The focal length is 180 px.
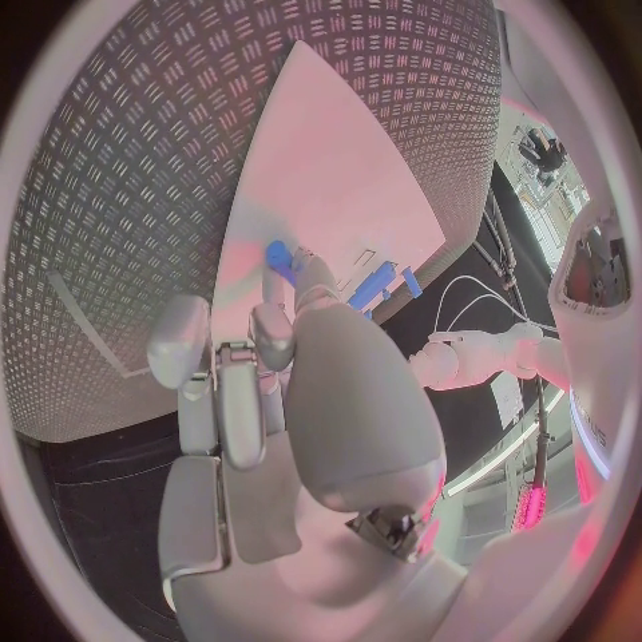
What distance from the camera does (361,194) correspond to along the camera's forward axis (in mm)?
114

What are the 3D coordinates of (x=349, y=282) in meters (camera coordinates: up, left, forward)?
(0.033, -0.038, 0.193)

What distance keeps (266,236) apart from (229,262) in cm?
2.8

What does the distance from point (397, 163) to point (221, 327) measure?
0.184m

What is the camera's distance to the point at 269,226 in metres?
0.102

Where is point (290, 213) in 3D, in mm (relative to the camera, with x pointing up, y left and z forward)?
(52, 15, 101)

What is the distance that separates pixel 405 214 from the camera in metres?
0.159

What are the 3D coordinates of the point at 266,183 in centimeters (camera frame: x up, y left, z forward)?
(5.5, 2.4, 7.9)

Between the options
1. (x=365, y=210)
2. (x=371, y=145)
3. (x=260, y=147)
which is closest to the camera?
(x=260, y=147)

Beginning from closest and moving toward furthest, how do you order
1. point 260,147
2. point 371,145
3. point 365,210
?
1. point 260,147
2. point 371,145
3. point 365,210

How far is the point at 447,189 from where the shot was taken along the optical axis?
0.160 metres

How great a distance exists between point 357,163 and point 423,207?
12.1 cm

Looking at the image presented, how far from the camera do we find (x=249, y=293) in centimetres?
14.2

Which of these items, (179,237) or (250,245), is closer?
(179,237)

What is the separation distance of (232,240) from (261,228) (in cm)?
1.8

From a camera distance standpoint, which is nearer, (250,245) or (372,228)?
(250,245)

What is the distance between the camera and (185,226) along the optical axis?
7.6 cm

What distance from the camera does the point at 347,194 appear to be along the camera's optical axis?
0.358ft

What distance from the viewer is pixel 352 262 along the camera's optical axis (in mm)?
177

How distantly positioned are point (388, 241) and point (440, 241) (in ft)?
0.658

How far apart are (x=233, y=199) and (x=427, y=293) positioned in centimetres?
84.6

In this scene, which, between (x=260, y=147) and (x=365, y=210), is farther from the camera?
(x=365, y=210)

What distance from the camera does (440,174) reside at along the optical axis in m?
0.133
